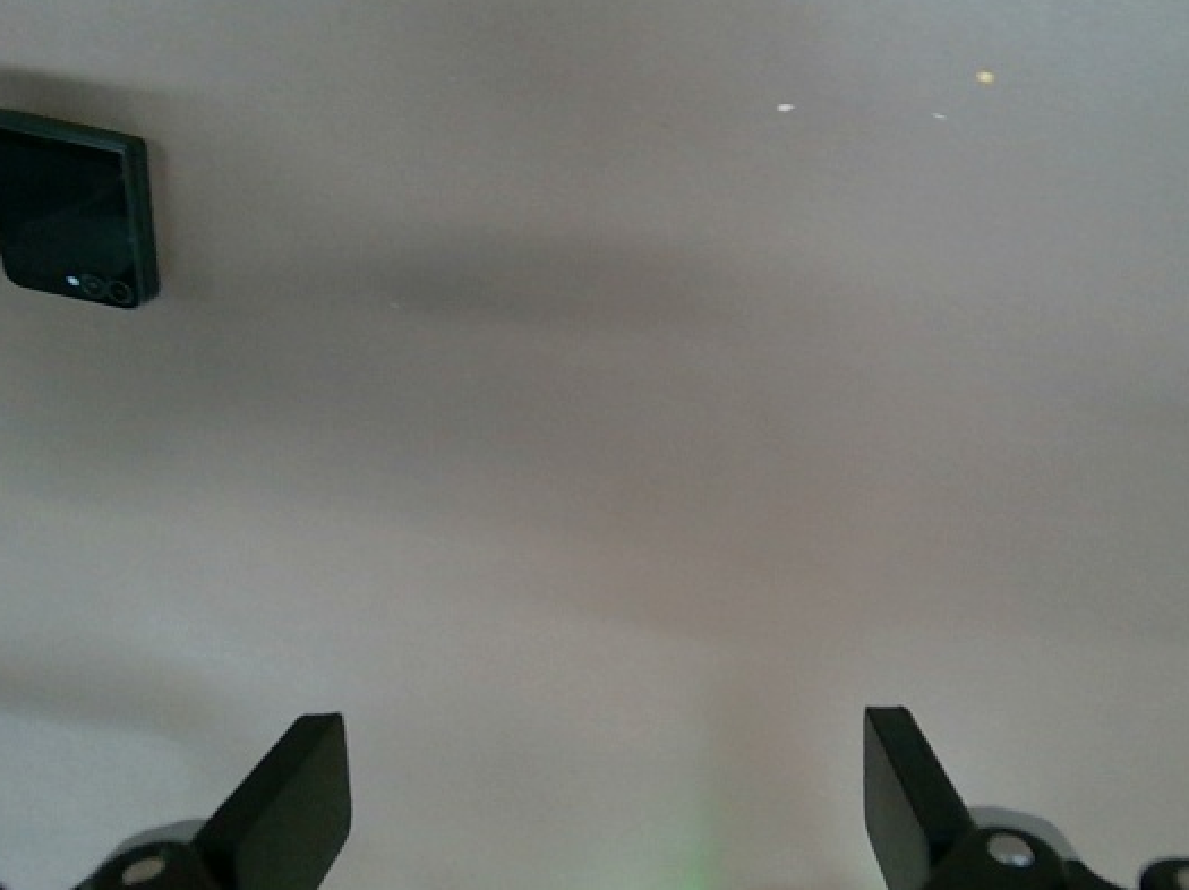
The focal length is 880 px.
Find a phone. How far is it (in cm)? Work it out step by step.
Pixel: (66, 186)
Opposite edges: (58, 122), (74, 297)
Span in the image = √((74 − 58)² + (297 − 122)²) = 176 px
Physical span ≈ 8.4 cm
Depth = focal length × physical span / span in the image = 880 × 8.4 / 176 = 42.0 cm
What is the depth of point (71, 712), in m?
0.597
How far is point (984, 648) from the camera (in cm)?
48.2
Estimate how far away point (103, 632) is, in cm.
55.6
